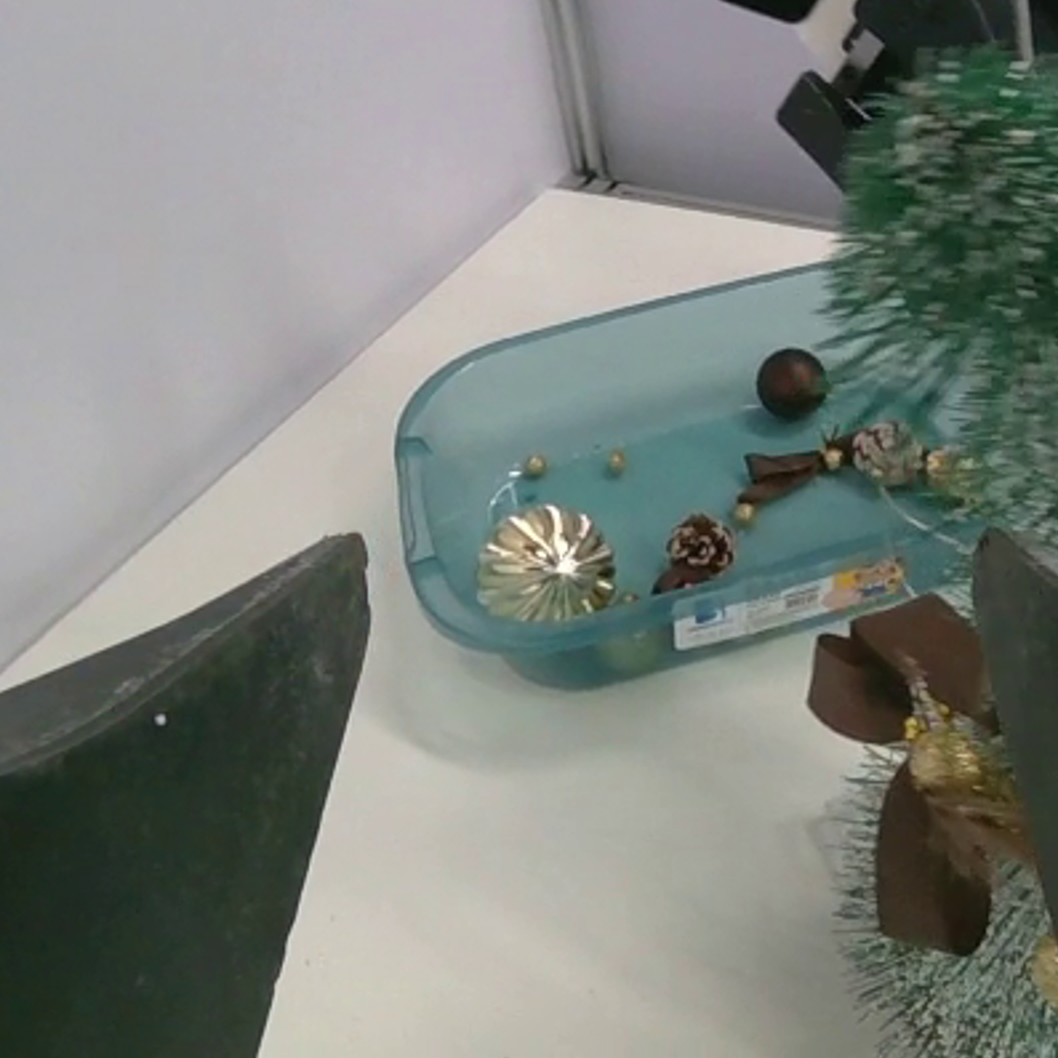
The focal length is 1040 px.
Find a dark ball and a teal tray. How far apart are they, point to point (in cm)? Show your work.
Dark ball: pixel (792, 377), depth ~ 68.4 cm
Teal tray: pixel (651, 382), depth ~ 70.2 cm
Gap in the image plane ~ 9.3 cm
Depth gap = 70.2 - 68.4 = 1.8 cm
Straight-line distance = sqrt(gap in the image plane**2 + depth gap**2) = sqrt(9.3**2 + 1.8**2) = 9.5 cm
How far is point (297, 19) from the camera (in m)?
0.713
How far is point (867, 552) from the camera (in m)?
0.518
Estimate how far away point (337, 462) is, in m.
0.732
